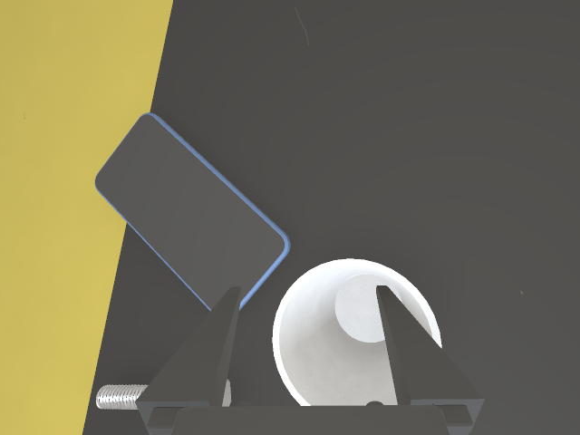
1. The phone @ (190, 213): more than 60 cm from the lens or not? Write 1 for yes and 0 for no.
0
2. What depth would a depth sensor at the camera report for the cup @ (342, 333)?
About 22.0 cm.
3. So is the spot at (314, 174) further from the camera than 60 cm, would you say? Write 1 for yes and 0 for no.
0
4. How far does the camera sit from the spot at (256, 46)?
About 26.2 cm.
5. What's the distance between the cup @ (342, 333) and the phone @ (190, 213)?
About 13.3 cm.
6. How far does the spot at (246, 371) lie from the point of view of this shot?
About 24.8 cm.
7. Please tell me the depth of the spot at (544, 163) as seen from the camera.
About 20.2 cm.
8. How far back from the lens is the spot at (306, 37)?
About 25.0 cm.
